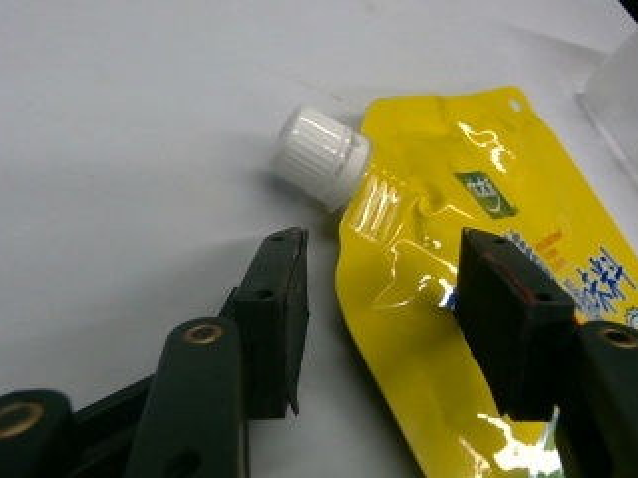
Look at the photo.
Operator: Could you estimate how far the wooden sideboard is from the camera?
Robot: No wooden sideboard in view.
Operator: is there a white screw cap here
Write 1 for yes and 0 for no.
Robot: 1
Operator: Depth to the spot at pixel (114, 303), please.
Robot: 9.5 centimetres.
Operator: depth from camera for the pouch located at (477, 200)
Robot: 14.5 centimetres.
